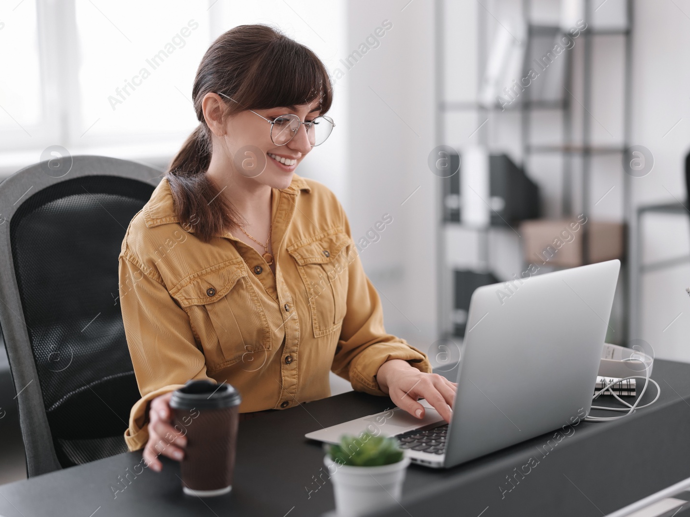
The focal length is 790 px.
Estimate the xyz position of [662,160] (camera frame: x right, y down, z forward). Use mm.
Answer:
(1306, -403, 3256)

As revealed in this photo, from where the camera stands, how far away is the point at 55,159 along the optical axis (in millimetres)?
1364

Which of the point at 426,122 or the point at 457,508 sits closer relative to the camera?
the point at 457,508

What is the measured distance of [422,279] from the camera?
4304 millimetres

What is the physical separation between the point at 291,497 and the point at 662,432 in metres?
0.45

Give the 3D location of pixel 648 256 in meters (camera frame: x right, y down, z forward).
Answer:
(1.30, -0.01, 3.39)

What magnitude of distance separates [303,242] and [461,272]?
2.55 meters

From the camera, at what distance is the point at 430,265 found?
4.26 metres

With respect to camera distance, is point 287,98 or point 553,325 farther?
point 287,98

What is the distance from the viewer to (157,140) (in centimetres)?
388

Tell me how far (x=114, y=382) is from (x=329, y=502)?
0.64m

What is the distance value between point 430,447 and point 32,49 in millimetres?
3002

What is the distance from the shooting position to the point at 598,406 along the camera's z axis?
1124 mm

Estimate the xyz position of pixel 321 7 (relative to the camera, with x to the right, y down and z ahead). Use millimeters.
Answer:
(-116, -1253, 3953)

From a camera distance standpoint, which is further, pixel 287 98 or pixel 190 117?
pixel 190 117

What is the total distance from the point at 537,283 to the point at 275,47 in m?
0.62

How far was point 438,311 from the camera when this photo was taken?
3971mm

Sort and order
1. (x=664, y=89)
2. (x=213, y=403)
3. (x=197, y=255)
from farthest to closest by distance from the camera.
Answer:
(x=664, y=89), (x=197, y=255), (x=213, y=403)

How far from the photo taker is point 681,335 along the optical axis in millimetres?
3279

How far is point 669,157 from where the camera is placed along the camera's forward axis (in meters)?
3.23

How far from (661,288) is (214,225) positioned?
2607mm

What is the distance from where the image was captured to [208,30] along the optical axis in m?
3.95

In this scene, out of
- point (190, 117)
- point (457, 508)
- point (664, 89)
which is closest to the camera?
point (457, 508)
